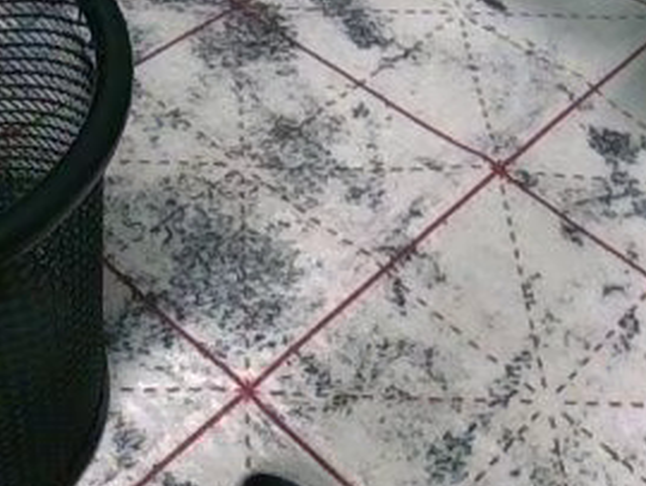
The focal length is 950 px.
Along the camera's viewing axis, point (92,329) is 17.1 centimetres out.
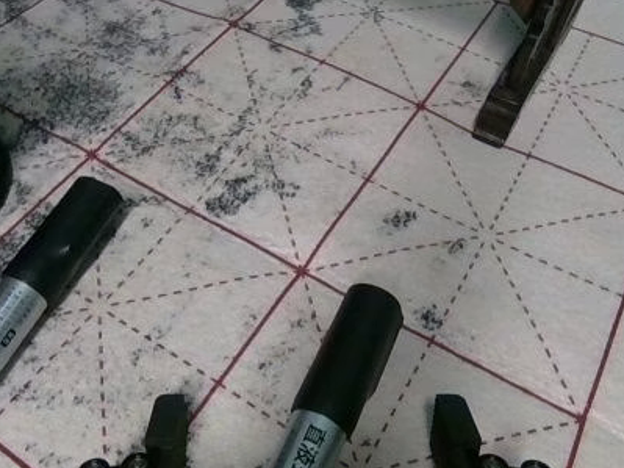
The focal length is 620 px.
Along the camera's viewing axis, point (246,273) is 21.3 centimetres out.
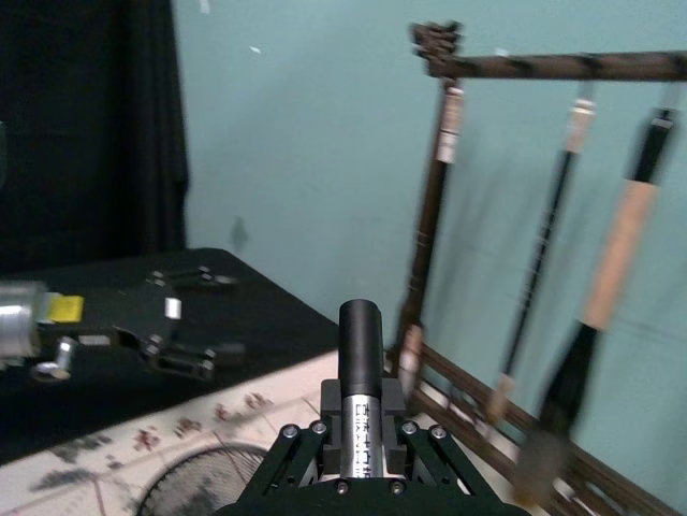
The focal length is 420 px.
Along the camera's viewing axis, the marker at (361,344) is 16.7 centimetres out.
